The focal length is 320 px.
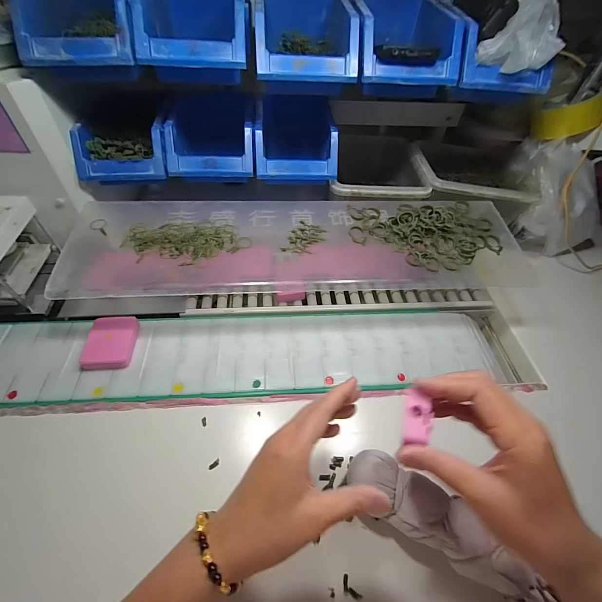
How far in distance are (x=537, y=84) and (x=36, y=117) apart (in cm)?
64.2

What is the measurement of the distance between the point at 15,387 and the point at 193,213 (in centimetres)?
30.7

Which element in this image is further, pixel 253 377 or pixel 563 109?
pixel 563 109

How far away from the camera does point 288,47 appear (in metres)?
0.465

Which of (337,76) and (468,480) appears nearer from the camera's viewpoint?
(468,480)

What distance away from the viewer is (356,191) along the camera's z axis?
1.627ft

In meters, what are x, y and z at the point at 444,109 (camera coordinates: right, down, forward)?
(0.266, -0.355, 0.588)

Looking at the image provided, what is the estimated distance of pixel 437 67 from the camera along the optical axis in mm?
397

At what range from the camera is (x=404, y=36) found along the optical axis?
0.509 m

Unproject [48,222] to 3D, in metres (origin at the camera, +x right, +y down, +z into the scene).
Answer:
(-0.397, -0.124, 0.500)

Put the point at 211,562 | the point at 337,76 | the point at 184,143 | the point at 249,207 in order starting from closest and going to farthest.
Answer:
the point at 211,562
the point at 337,76
the point at 249,207
the point at 184,143

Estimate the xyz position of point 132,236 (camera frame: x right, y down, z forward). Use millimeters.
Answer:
(-221, -84, 418)

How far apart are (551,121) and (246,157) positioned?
0.481 meters

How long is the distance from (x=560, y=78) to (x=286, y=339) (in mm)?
637

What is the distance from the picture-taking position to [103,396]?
381 mm

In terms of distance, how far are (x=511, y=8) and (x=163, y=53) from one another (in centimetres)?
41.4

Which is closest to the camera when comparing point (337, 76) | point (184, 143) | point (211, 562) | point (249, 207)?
point (211, 562)

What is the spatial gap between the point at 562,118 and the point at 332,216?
39.4 cm

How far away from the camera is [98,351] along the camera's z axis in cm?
40.8

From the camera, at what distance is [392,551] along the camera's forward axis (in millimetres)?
306

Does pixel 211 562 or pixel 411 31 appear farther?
pixel 411 31

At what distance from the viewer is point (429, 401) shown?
0.797ft

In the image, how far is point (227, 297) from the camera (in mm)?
503
